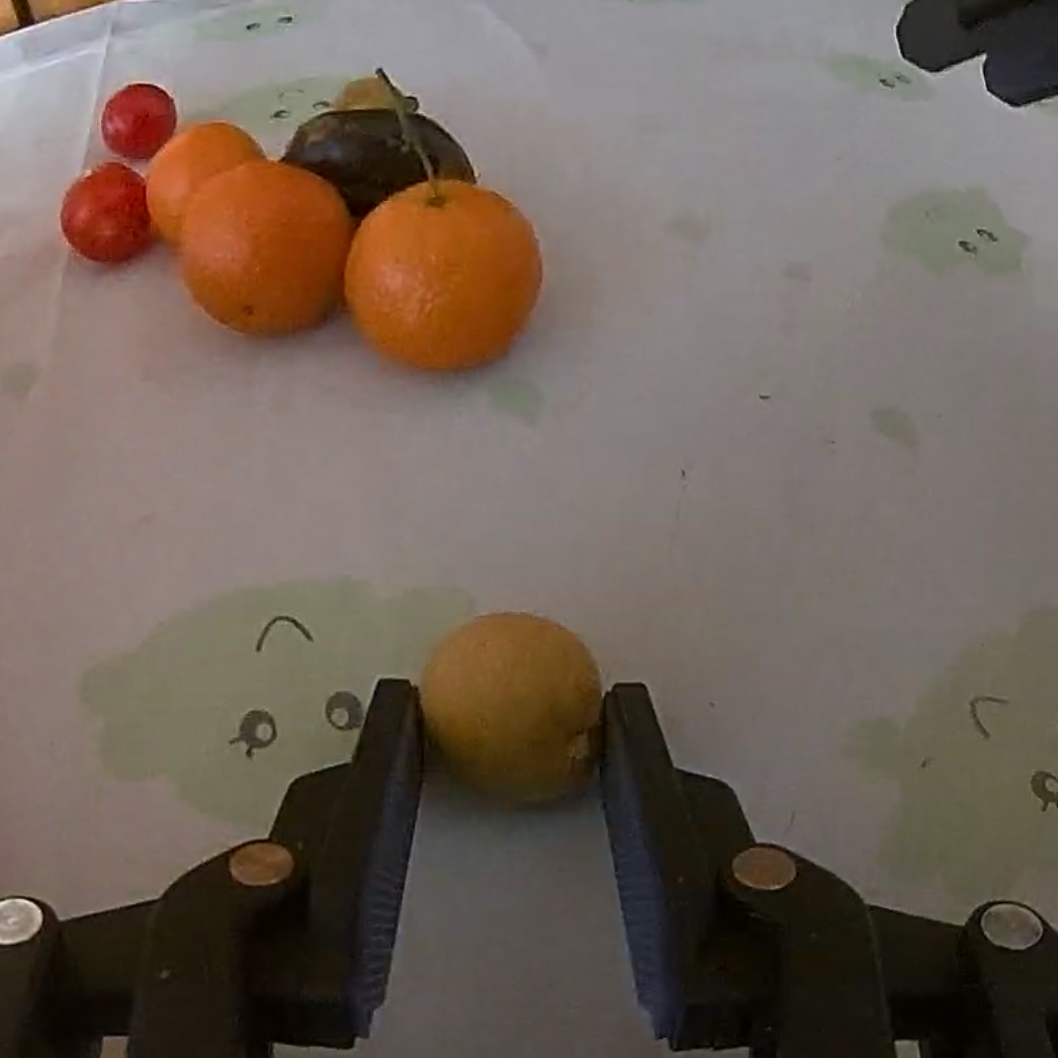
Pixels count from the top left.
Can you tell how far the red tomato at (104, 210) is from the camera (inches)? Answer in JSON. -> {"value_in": 7.5}
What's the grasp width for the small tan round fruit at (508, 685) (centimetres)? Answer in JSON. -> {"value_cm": 2.4}
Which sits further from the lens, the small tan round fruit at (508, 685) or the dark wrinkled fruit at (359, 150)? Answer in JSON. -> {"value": "dark wrinkled fruit"}
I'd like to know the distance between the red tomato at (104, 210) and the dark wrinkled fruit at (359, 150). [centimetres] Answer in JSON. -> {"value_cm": 7.4}
